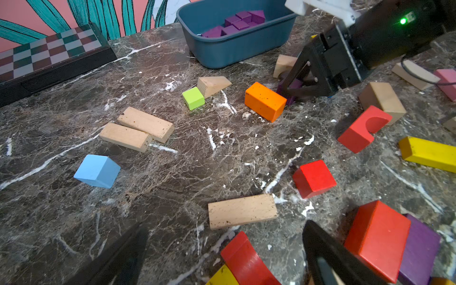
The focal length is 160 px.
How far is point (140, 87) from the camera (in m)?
0.314
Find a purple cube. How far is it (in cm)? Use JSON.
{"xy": [244, 15], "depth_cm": 39.3}
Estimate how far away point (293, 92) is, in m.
0.237
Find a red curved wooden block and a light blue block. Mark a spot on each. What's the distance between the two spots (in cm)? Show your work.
Red curved wooden block: at (357, 138), depth ≈ 20.9 cm
Light blue block: at (97, 172), depth ≈ 19.0 cm
Difference across the image ≈ 32.7 cm
Depth difference = 20.9 - 19.0 = 1.9 cm
Straight-line distance = √(difference across the image² + depth difference²) = √(32.7² + 1.9²) = 32.8 cm
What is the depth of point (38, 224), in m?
0.191
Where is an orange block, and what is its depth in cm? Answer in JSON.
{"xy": [263, 100], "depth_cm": 24.3}
